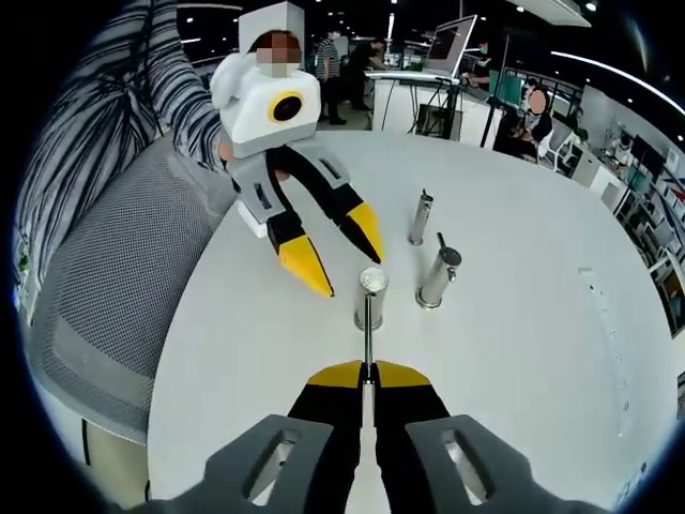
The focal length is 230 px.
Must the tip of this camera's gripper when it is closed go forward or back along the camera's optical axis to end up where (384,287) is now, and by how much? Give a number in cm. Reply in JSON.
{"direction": "forward", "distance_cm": 2.2}

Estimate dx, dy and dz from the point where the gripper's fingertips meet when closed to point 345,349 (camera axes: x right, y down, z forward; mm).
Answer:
(-13, 12, 58)

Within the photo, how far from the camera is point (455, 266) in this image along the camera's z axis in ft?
0.528

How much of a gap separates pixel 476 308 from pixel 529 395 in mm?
112

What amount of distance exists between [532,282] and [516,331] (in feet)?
0.282

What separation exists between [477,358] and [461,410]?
52mm

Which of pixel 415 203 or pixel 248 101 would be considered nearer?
pixel 248 101

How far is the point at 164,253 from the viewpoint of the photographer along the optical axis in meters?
0.223

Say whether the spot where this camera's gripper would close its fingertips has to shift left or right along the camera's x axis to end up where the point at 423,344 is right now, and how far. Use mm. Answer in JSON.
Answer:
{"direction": "right", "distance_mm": 55}

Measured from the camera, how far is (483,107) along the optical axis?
4.587 ft

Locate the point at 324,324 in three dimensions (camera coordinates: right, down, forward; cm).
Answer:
(-2.8, 5.5, 19.7)

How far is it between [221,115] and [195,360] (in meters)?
0.219

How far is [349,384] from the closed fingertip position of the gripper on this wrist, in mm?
43

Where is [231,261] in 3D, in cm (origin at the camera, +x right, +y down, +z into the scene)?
(-14.9, -0.1, 24.3)

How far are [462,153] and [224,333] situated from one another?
59.2cm

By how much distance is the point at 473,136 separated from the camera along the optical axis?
5.362ft

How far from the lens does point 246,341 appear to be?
183 millimetres

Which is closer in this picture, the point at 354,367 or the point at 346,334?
the point at 354,367

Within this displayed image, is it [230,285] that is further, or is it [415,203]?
[415,203]

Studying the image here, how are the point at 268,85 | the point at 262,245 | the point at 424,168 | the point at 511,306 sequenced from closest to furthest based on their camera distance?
the point at 268,85
the point at 511,306
the point at 262,245
the point at 424,168

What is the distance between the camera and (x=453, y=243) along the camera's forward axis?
0.267 meters

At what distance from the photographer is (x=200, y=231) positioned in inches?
11.07

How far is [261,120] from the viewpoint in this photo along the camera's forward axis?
0.126 meters

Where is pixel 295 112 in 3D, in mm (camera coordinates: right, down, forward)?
(-44, -110, 137)

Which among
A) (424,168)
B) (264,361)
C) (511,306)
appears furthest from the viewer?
(424,168)

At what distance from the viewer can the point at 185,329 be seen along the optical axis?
18.3 cm

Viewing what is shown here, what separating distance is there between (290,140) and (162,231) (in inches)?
8.76
